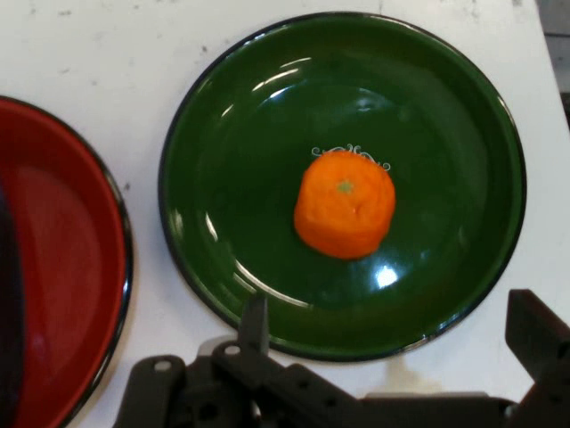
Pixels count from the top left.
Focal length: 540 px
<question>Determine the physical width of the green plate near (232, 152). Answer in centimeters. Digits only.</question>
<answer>22.4</answer>
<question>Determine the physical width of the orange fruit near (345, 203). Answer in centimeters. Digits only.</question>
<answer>5.7</answer>
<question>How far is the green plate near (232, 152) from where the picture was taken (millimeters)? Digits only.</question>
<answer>374</answer>
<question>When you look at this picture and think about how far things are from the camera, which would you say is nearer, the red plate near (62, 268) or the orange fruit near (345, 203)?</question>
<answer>orange fruit</answer>
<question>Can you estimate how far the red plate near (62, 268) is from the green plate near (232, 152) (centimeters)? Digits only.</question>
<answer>13.7</answer>
